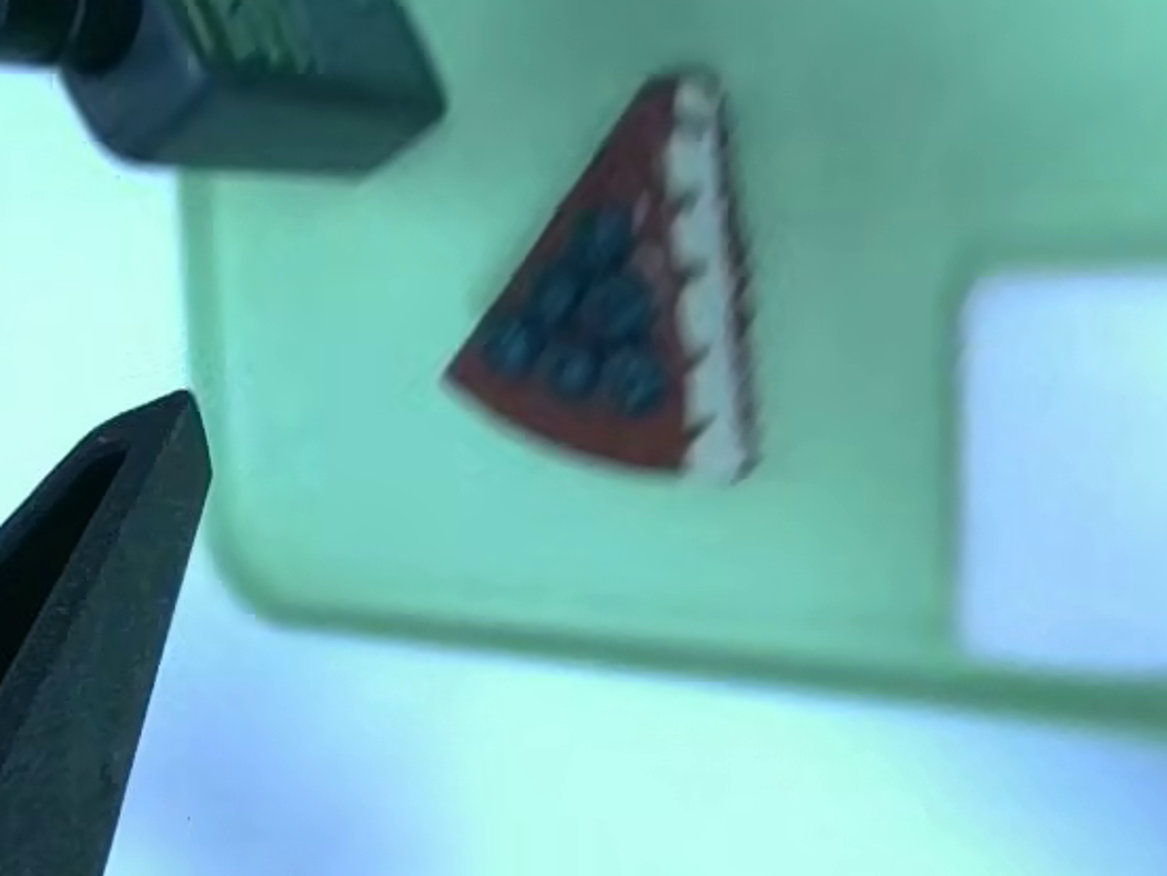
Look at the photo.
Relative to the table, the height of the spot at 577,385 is 48 millimeters.
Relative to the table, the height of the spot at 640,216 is 43 millimeters.
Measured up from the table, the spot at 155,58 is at 103 millimeters.
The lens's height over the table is 326 millimeters.
